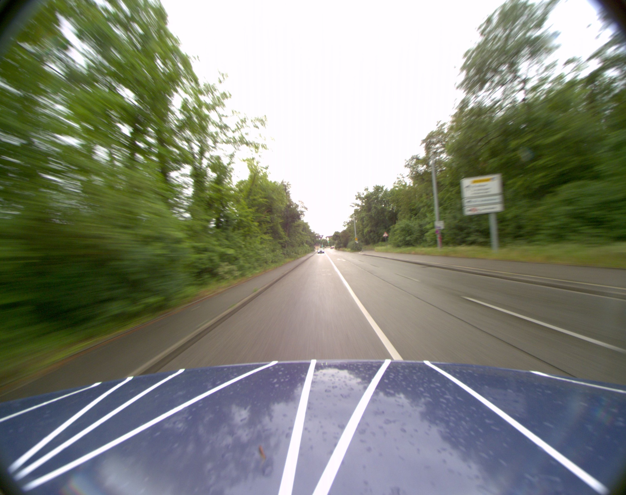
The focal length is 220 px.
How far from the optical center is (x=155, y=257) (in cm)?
489

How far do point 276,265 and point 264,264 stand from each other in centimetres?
235

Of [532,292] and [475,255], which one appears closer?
[532,292]

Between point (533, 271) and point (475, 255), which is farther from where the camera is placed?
point (475, 255)

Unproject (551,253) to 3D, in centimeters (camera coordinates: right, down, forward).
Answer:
(1048, 15, 970)

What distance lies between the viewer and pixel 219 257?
33.7 feet

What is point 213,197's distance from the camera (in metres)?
13.2

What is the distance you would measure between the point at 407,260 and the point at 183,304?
54.3 feet

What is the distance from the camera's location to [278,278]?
1174 cm

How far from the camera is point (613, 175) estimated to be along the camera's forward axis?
33.8 ft

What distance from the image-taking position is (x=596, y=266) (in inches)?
315

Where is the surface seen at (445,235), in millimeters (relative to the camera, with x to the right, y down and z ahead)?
(13310, -1471, 22291)

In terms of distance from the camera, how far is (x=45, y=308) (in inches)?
142

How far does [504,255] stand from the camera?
12.1 metres

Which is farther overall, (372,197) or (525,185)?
(372,197)

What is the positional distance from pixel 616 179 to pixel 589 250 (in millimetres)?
4869

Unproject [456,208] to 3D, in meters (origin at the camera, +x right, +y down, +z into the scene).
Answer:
(12.46, -3.60, 19.27)

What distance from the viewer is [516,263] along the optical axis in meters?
11.1

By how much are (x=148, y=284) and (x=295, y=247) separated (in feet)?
109

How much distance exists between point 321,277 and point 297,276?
1849 millimetres

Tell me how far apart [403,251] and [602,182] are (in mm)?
16853

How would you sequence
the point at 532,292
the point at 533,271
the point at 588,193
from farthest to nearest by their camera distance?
the point at 588,193
the point at 533,271
the point at 532,292

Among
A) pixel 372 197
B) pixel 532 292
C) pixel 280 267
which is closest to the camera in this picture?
pixel 532 292
